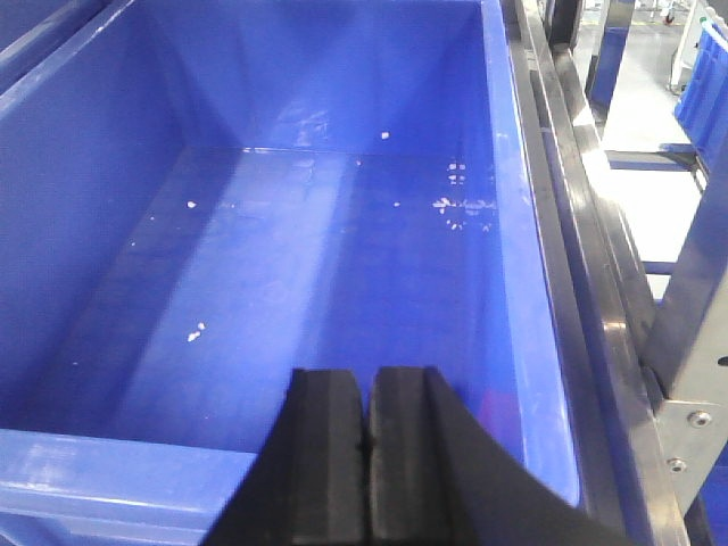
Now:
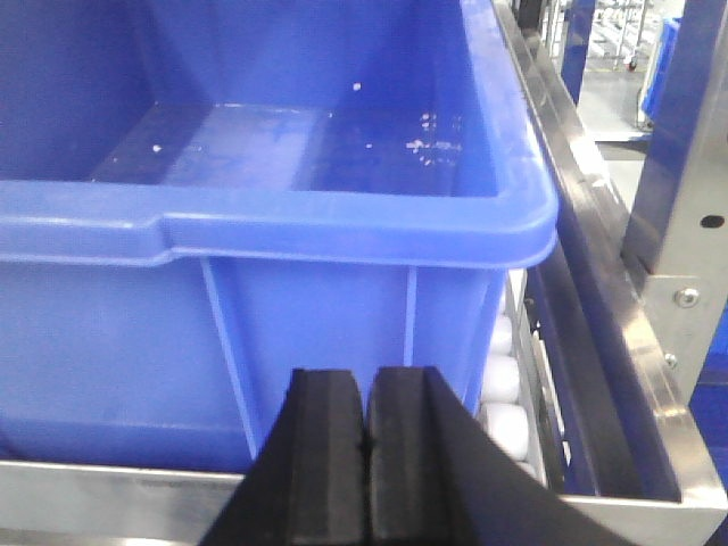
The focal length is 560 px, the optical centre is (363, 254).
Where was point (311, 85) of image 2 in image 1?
[339, 133]
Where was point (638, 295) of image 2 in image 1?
[653, 413]
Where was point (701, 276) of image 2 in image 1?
[715, 403]
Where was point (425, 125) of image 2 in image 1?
[453, 178]
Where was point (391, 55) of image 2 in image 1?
[420, 107]
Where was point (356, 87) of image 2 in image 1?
[384, 135]
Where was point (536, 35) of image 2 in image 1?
[568, 53]
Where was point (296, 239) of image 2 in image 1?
hidden
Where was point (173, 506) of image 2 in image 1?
out of view
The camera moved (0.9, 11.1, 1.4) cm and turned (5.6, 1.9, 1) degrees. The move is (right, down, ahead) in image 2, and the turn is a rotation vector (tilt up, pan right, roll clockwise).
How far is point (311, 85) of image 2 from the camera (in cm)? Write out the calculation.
Same point in image 1: (339, 133)
Lens distortion: small
Corrected for the turn = (339, 133) rotated by (-5.6, -1.9, -1) degrees = (319, 190)
Disparity in y = 190 − 85 = 105 px
Pixels from centre = 190 − 254 = -64 px
Depth = (focal length × move down − pixels from centre × move ahead) / disparity = (560 × 11.1 − (-64) × 1.4) / 105 = (6216 − (-89.6)) / 105 = 6305.6 / 105 = 60.1 cm
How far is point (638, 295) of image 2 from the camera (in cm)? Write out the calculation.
Same point in image 1: (653, 413)
Lens distortion: small
Corrected for the turn = (653, 413) rotated by (-5.6, -1.9, -1) degrees = (642, 466)
Disparity in y = 466 − 295 = 171 px
Pixels from centre = 466 − 254 = 212 px
Depth = (focal length × move down − pixels from centre × move ahead) / disparity = (560 × 11.1 − 212 × 1.4) / 171 = (6216 − 296.8) / 171 = 5919.2 / 171 = 34.6 cm
